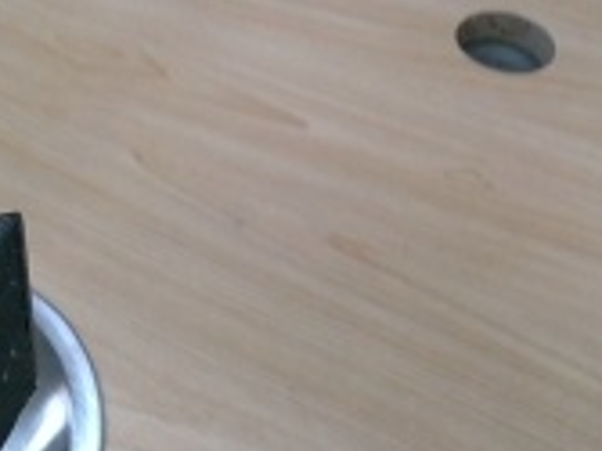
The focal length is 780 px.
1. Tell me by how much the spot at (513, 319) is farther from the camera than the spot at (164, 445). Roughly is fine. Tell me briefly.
38 millimetres.
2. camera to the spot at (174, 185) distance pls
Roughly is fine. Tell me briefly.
318 millimetres.
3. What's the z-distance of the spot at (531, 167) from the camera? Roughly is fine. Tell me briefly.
About 336 millimetres.
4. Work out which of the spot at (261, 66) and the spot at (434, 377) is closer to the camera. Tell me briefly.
the spot at (434, 377)
